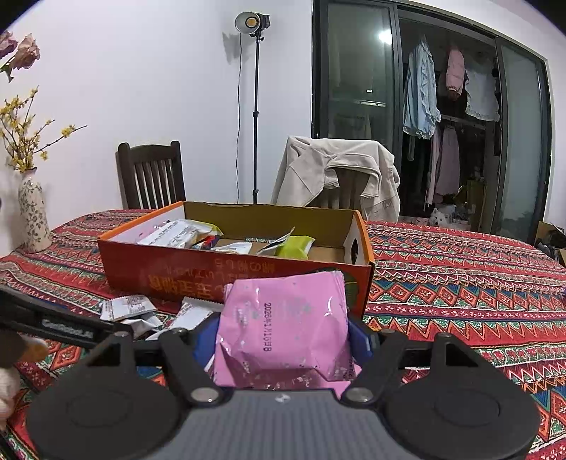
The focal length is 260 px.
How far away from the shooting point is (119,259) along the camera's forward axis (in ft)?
0.897

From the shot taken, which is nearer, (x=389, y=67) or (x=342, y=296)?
(x=342, y=296)

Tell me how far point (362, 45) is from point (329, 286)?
222.2 cm

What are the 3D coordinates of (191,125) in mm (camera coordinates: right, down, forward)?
(-489, -686, 1206)

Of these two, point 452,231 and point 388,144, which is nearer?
point 452,231

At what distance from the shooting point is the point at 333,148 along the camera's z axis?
1.072 m

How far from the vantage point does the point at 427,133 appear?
202.9 centimetres

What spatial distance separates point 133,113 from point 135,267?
34.64 inches

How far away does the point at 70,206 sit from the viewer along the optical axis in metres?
0.602

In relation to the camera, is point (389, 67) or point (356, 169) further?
point (389, 67)

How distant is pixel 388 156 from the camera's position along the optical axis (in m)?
1.021

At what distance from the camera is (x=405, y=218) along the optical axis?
3103 millimetres

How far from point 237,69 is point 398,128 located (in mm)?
1254

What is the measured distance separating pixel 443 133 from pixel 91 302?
3.444 meters

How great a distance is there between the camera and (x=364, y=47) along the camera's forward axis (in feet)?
4.934

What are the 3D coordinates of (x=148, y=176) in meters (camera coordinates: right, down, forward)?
(-0.551, -0.321, 0.937)

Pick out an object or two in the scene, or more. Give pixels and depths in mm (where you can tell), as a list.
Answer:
- pink snack packet [286, 325]: 122 mm
- flowered vase [34, 212]
- light stand [255, 105]: 1590 mm

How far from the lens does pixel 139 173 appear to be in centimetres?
87.6
